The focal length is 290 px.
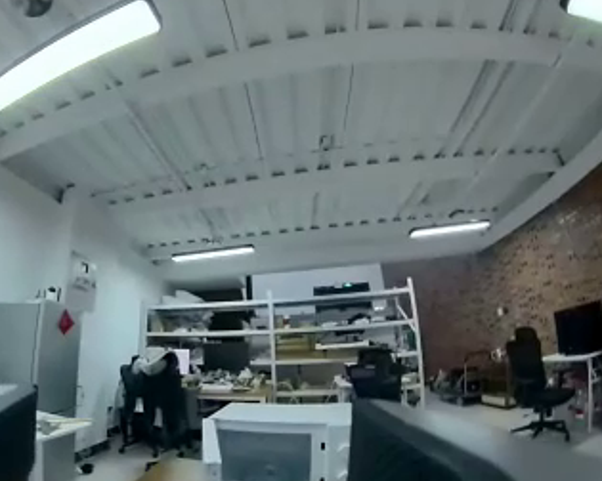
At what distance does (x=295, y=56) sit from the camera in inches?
77.18

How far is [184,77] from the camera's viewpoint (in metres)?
1.882

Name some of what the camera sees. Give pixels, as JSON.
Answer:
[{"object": "microwave", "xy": [285, 459]}]

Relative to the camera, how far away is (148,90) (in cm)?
184.9

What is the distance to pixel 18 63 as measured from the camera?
1.008 meters
